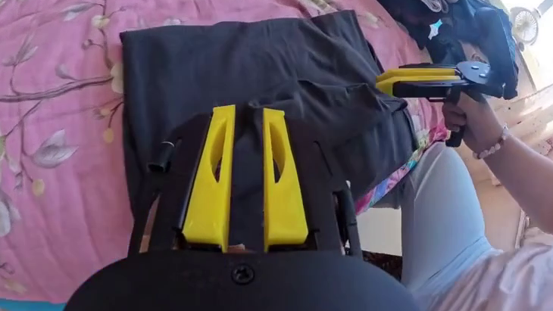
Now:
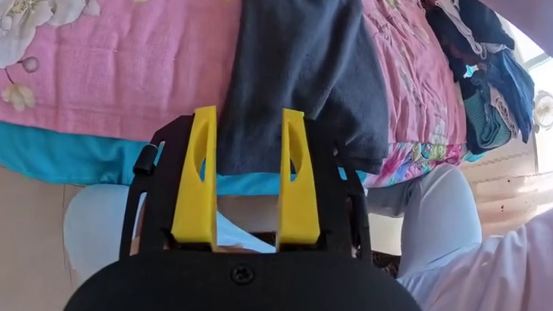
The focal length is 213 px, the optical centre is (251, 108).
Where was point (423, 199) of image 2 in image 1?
[417, 195]
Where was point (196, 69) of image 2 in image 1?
[110, 240]
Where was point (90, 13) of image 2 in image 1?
[15, 218]
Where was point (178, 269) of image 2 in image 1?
on the gripper
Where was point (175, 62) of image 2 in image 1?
[92, 241]
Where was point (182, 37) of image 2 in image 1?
[86, 215]
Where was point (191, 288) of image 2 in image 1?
on the gripper
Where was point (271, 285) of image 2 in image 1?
on the gripper
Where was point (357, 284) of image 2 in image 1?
on the gripper
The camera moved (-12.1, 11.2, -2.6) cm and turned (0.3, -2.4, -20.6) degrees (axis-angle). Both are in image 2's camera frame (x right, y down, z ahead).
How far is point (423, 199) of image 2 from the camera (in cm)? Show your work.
Same point in image 1: (417, 195)
Lens distortion: too large to triangulate
Estimated depth ≈ 38.9 cm
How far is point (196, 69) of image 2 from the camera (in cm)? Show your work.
Same point in image 1: (110, 240)
Lens distortion: too large to triangulate
Estimated depth ≈ 19.3 cm
